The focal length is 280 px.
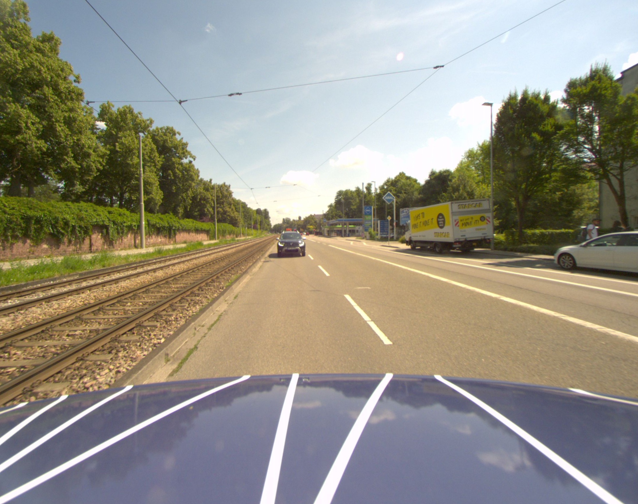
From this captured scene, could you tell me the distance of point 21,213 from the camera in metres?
12.8

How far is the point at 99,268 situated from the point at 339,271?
10343 millimetres

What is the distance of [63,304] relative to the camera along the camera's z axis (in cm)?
644

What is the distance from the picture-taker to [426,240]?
21.6m

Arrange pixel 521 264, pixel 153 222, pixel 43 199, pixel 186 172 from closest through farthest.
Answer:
1. pixel 521 264
2. pixel 153 222
3. pixel 186 172
4. pixel 43 199

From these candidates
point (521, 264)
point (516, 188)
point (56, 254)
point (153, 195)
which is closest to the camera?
point (521, 264)

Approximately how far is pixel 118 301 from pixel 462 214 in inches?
718

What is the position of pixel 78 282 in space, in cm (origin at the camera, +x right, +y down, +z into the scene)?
(-820, 105, 880)

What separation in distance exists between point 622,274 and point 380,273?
7.34 m

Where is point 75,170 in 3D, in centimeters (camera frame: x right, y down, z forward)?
(-1587, -526, 1635)

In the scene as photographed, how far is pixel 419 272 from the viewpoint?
11295 millimetres

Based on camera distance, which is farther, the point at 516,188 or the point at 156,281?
the point at 516,188

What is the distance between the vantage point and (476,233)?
18.1 m

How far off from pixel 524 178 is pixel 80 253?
2853 centimetres

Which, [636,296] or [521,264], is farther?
[521,264]

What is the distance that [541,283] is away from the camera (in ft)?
30.5

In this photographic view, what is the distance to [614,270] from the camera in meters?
9.90

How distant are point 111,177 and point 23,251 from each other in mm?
22121

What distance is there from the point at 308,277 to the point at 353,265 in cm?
355

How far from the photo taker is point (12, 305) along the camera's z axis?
21.1 feet

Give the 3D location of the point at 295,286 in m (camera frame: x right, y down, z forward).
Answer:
(-0.78, 1.08, 8.77)

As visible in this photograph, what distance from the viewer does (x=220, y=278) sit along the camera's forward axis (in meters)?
10.1

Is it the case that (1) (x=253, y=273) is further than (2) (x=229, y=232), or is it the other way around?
(2) (x=229, y=232)
